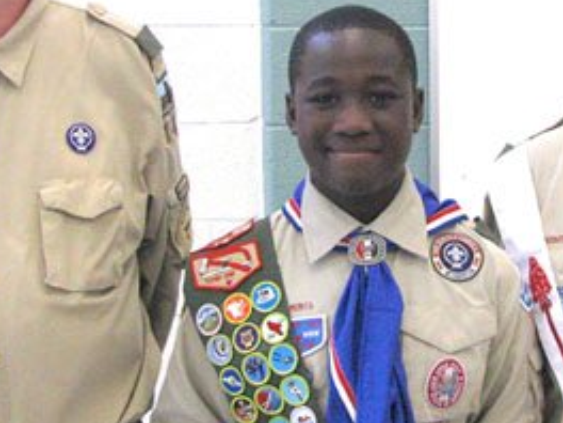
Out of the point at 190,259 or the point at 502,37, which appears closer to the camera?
the point at 190,259

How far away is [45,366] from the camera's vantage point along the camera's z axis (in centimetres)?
162

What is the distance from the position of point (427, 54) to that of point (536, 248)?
0.94 m

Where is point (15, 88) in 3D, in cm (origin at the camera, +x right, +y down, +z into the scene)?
(-36, -17, 168)

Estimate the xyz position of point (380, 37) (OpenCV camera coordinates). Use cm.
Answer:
(13, -23, 157)

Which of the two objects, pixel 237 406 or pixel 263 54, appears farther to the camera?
pixel 263 54

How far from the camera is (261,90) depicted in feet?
8.48

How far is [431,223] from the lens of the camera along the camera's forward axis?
162 centimetres

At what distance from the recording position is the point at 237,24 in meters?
2.57

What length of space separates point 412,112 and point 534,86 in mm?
955

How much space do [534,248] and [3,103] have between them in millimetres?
746

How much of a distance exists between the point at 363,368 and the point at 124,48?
23.3 inches

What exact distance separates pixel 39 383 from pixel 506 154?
72 centimetres

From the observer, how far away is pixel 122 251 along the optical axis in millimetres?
1701

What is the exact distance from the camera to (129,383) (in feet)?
5.62

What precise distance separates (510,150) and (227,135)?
3.21 ft

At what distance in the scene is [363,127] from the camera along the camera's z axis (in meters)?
1.54

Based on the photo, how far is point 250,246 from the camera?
165 cm

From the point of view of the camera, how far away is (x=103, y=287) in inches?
65.7

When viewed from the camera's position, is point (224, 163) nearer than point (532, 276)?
No

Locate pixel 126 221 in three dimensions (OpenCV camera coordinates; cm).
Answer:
(-21, 1, 171)
